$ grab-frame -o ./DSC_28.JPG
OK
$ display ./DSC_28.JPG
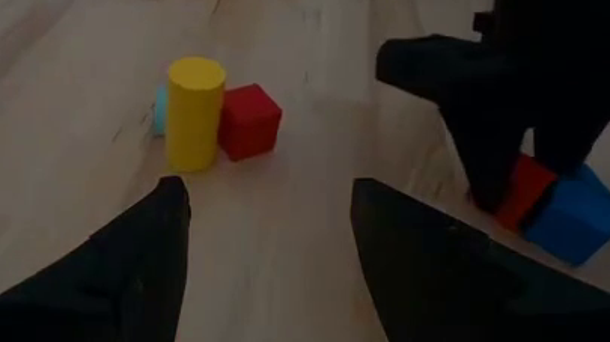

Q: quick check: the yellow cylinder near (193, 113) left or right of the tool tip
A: Left, judging by the image.
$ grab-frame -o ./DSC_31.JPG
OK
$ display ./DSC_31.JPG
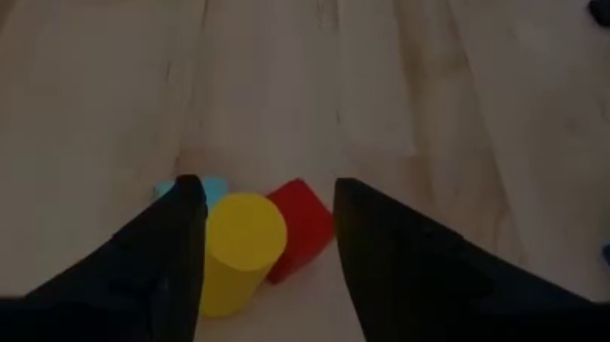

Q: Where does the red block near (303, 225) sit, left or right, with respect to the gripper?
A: The red block near (303, 225)? right.
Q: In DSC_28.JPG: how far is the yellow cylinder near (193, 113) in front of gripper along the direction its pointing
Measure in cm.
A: Approximately 13.6 centimeters.
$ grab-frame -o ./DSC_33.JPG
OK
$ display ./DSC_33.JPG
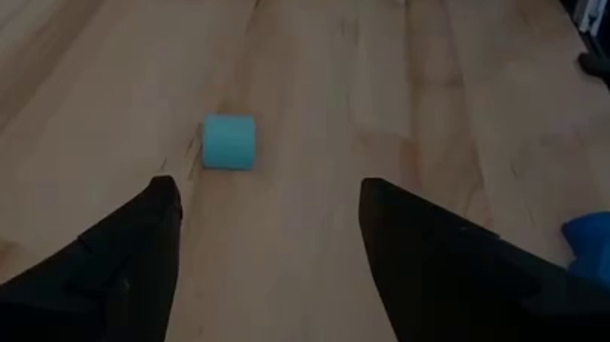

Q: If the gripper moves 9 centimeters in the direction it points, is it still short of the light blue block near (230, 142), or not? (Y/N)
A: Y
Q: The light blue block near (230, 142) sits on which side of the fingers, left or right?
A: The answer is left.
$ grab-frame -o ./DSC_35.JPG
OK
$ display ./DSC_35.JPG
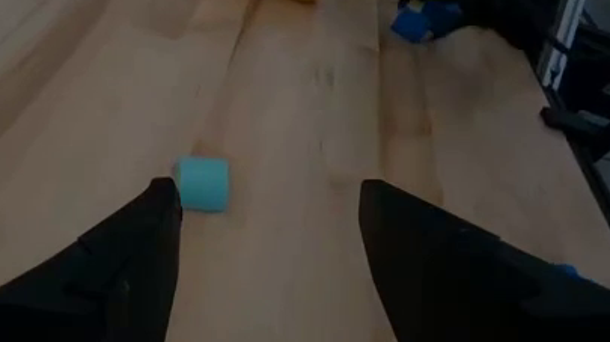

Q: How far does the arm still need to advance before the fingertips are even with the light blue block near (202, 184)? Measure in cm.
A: Roughly 16.2 centimeters ahead of the tips.
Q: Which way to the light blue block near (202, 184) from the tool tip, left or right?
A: Left for the light blue block near (202, 184).
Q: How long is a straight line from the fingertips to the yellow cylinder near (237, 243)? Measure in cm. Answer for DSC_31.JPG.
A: The fingertips are 5.6 centimeters from the yellow cylinder near (237, 243).
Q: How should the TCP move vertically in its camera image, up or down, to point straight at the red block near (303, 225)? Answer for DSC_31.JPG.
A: Down, in its own frame.
